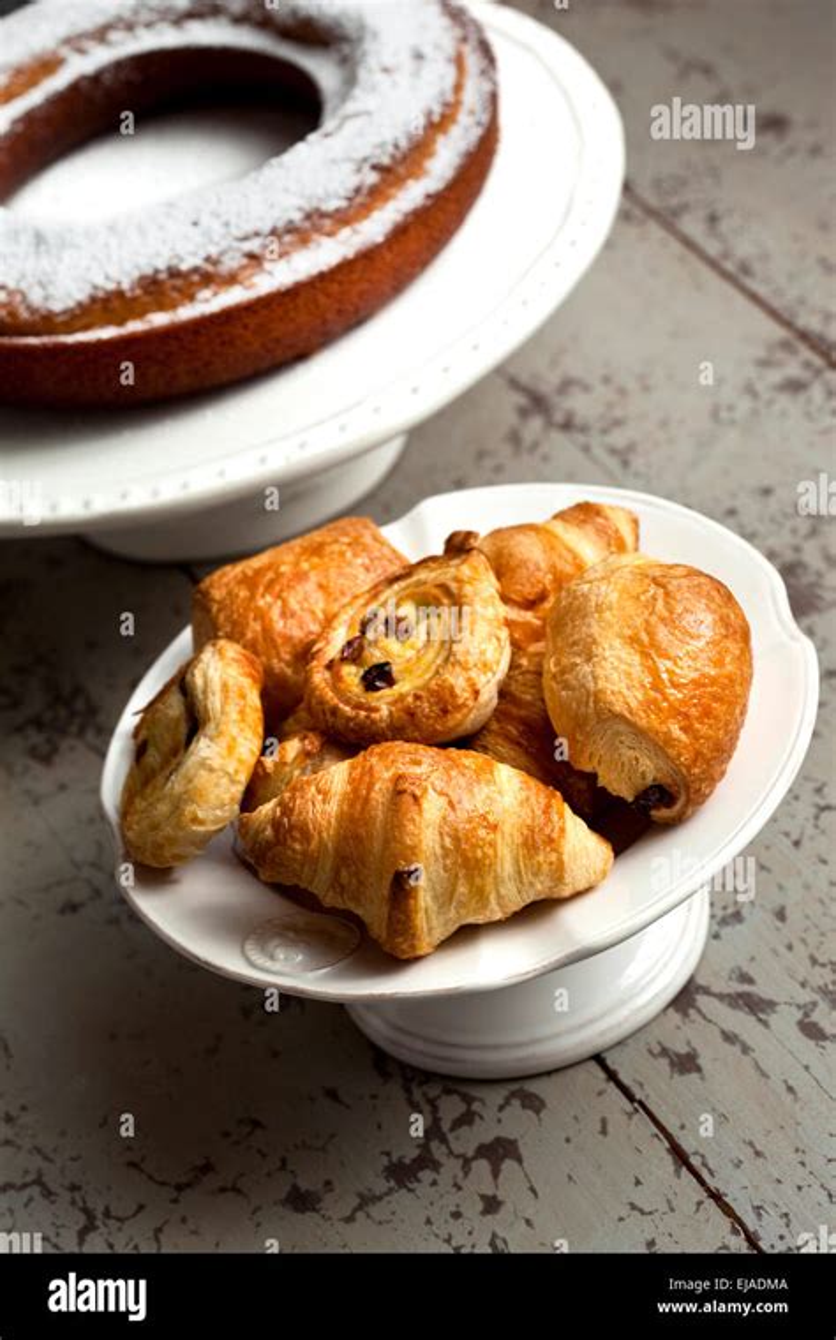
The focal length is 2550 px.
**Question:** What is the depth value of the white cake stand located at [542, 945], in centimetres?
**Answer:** 69.6 centimetres

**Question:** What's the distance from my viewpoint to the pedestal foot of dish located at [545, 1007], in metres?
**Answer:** 0.789 metres

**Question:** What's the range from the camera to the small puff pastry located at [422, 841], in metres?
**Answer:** 0.688 metres

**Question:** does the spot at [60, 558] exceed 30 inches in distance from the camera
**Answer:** yes

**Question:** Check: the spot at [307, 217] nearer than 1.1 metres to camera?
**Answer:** yes

